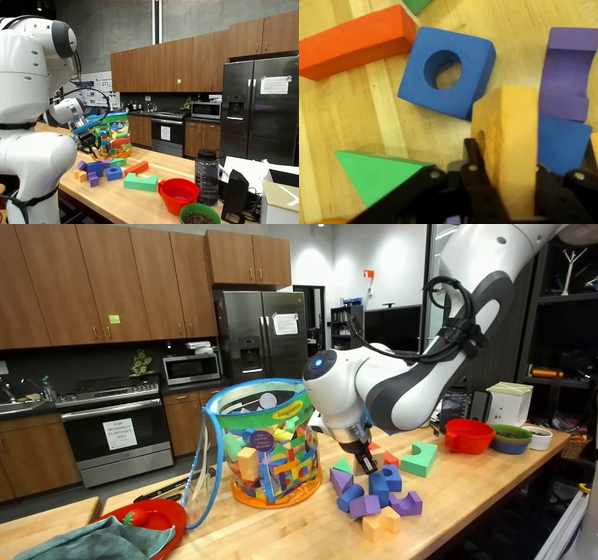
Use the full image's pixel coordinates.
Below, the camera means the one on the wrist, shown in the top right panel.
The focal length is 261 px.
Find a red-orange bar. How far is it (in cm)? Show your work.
Location: (353, 43)
Edge pixels: (346, 22), (359, 66)
Size in pixels = √((359 - 346)² + (66 - 22)²) = 46 px
Actual size ≈ 5.1 cm
Depth = focal length × actual size / size in pixels = 261 × 5.1 / 46 = 28.9 cm
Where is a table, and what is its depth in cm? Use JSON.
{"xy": [331, 121], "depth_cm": 33.2}
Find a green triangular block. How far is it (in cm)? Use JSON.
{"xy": [381, 176], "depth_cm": 26.5}
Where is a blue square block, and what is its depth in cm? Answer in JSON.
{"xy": [473, 68], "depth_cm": 24.0}
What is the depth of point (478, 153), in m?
0.143
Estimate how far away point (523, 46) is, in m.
0.262
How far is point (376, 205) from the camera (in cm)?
9.7
